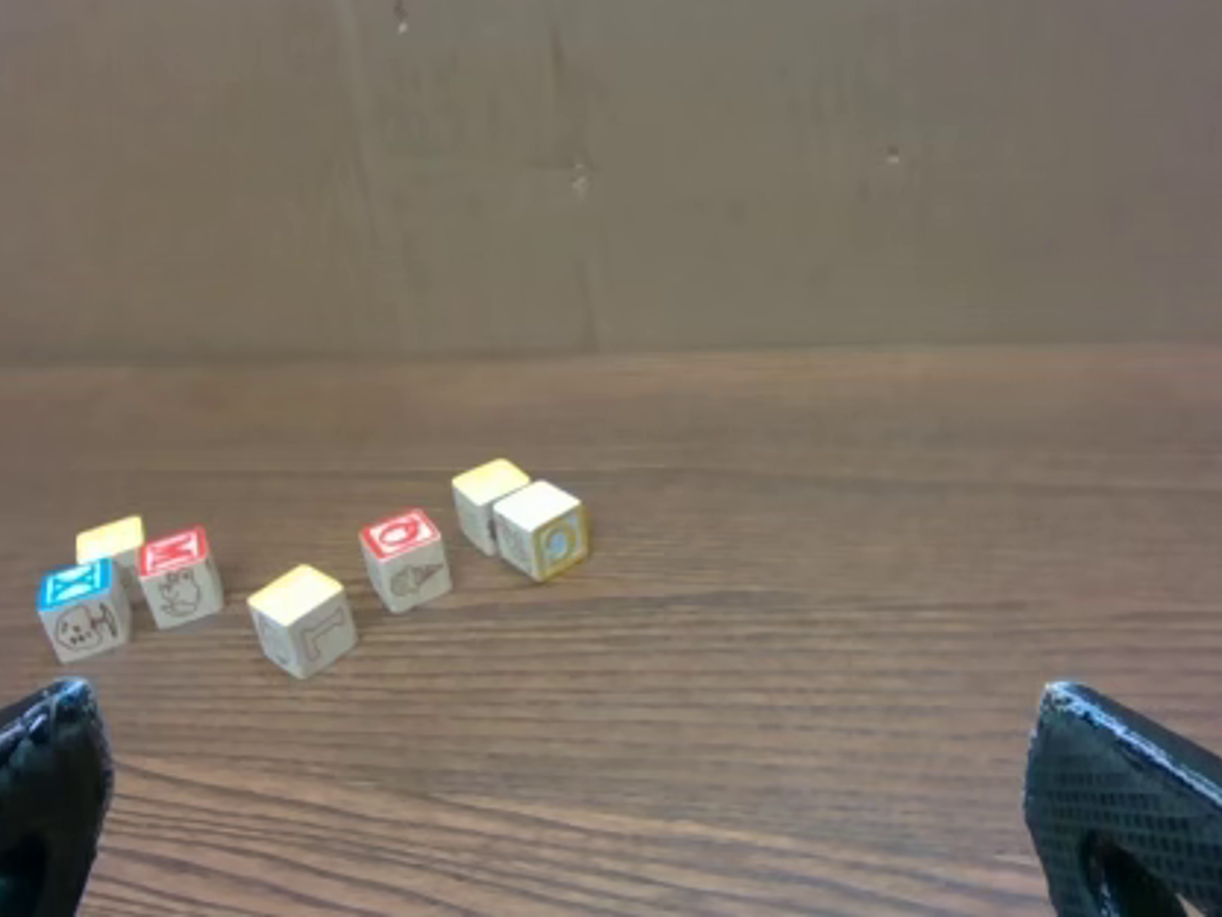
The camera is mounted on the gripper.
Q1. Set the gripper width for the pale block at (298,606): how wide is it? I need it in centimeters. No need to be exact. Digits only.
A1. 4

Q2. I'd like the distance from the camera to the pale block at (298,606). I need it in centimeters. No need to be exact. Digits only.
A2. 39

